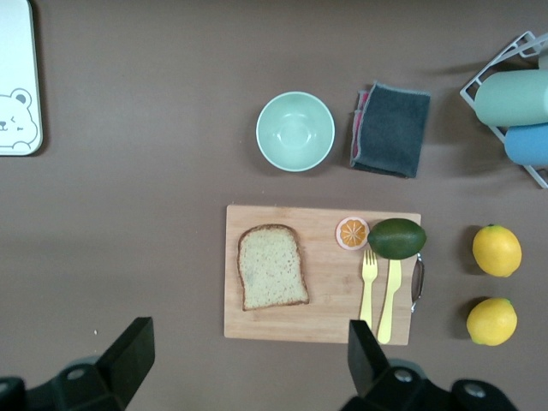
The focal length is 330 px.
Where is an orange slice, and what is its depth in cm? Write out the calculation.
Location: (353, 230)
Opposite edges: (352, 217), (352, 249)
Span in pixels = 249 − 217 = 32 px
True span ≈ 5.6 cm
Distance = focal length × true span ÷ span in pixels = 330 × 5.6 ÷ 32 = 57.7 cm
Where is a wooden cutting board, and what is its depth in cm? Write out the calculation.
Location: (331, 267)
Opposite edges: (318, 342), (323, 209)
Span in pixels = √((323 − 318)² + (342 − 209)²) = 133 px
True span ≈ 24.0 cm
Distance = focal length × true span ÷ span in pixels = 330 × 24.0 ÷ 133 = 59.5 cm
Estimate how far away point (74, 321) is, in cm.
60.5
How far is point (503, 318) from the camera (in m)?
0.531
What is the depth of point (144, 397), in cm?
61.8
